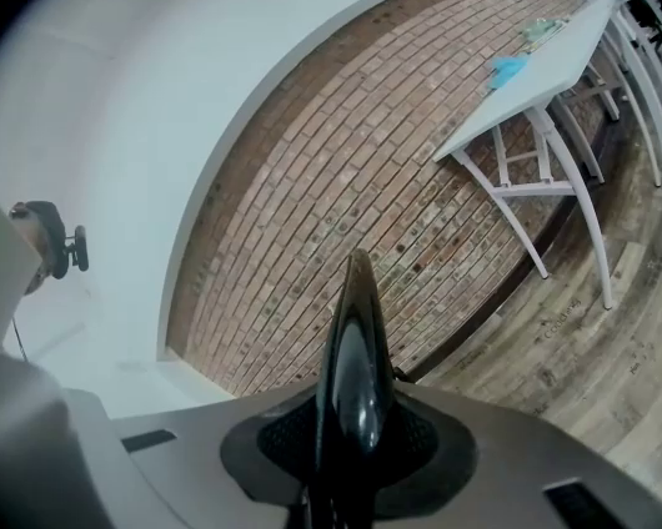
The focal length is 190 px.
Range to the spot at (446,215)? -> roughly 0.663 m
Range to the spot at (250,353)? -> roughly 0.970 m
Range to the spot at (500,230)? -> roughly 0.633 m
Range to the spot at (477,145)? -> roughly 0.572 m
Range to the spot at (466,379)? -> roughly 0.610 m
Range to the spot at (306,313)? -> roughly 0.853 m
